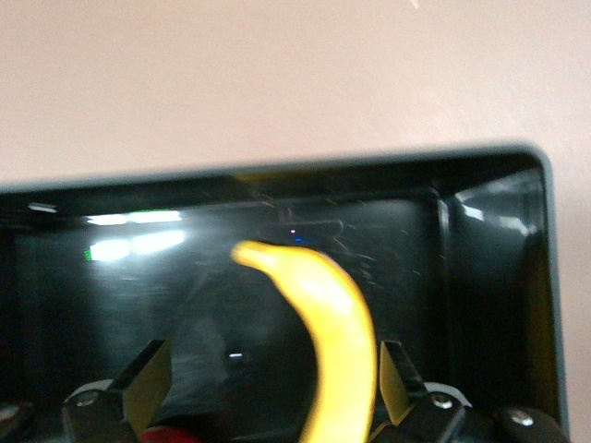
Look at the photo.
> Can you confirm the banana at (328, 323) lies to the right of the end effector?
yes
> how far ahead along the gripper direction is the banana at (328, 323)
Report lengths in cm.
3.5 cm
